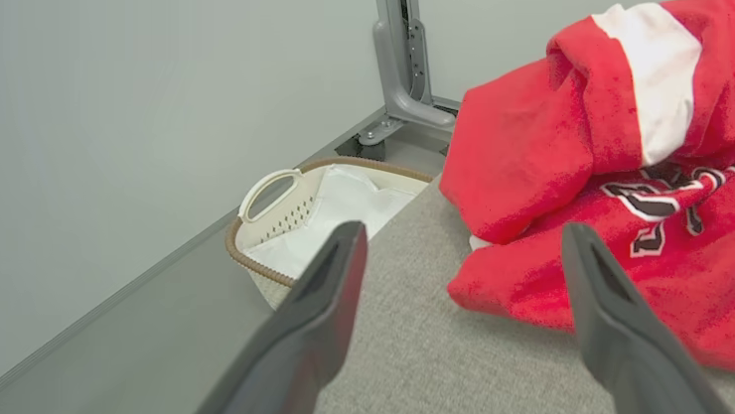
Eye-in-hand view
Looking through the camera, the spot at pixel (258, 52) is about 29 in away.
The z-distance from the camera to the spot at pixel (119, 128) is 25 in.
In the comparison between the spot at pixel (155, 223) and the spot at pixel (314, 376), the closer to the camera is the spot at pixel (314, 376).
The range from the camera to the spot at pixel (207, 313) is 28 in.
